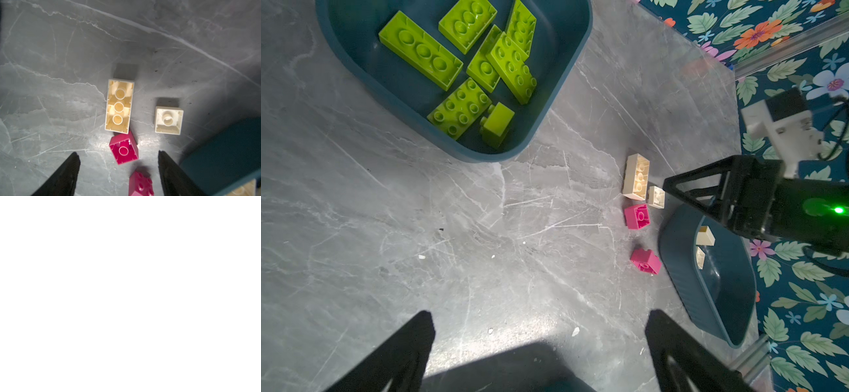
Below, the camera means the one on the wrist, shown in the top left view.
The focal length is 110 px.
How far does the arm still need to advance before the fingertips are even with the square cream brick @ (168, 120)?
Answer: 0.053 m
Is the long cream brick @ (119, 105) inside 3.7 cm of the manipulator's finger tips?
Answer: no
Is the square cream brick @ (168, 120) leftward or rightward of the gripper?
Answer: right
